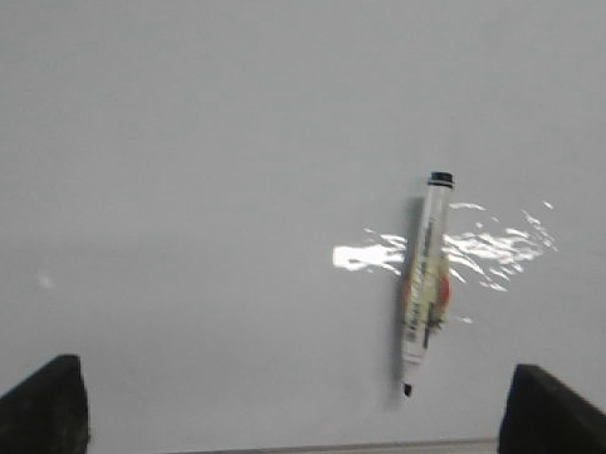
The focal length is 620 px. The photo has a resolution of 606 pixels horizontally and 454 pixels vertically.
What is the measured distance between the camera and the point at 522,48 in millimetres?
409

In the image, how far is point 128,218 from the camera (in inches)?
15.44

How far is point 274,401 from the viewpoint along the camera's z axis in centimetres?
38.6

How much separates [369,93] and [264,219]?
0.106 metres

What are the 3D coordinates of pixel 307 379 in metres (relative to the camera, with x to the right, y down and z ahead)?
(0.003, 0.095, 0.387)

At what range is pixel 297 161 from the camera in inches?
15.69

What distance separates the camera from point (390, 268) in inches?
15.51

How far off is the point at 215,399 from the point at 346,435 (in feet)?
0.277

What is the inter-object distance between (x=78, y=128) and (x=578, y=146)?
321 mm

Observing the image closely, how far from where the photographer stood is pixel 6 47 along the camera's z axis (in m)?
0.399

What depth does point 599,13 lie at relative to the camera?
0.412m

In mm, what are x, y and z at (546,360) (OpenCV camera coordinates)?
(153, 84, 393)

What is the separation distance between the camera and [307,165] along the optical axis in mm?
399

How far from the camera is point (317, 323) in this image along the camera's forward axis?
1.280 feet

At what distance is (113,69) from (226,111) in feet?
0.253

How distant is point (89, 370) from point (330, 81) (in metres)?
0.237

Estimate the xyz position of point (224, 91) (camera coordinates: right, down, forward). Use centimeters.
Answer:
(-5.1, -8.8, 40.1)

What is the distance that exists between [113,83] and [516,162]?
264 mm
